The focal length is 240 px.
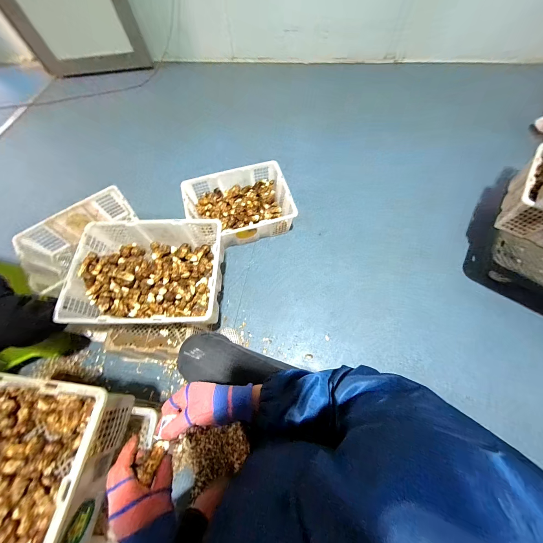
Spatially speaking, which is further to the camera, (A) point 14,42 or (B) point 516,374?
(A) point 14,42

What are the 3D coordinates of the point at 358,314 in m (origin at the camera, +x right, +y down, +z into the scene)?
(0.372, 0.183, 1.002)

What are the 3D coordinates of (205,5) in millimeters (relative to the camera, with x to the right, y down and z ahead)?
(-426, -1723, 1524)

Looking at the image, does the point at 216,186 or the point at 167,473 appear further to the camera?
the point at 216,186

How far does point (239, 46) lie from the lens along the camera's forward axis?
6.016 ft

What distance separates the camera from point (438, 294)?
106.3cm

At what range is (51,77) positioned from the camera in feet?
5.218

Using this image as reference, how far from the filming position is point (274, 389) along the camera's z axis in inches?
13.98

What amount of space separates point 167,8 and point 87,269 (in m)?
1.696

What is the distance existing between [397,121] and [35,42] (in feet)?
8.638

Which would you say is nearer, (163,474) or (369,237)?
(163,474)

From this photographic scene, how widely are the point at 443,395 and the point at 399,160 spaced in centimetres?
196.5

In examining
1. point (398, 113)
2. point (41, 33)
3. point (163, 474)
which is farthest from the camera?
point (398, 113)

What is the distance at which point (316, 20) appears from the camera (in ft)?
6.119

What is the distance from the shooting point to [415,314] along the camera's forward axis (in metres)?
1.009

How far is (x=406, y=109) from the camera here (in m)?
2.024

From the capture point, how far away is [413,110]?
6.576ft

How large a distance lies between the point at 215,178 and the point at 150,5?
4.167ft

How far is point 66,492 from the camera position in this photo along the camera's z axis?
1.353 ft

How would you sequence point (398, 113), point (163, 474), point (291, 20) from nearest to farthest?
point (163, 474) < point (291, 20) < point (398, 113)

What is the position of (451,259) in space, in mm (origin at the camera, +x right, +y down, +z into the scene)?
(876, -60, 1147)

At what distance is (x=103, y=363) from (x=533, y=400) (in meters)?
1.643

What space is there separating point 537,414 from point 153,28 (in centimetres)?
276.6
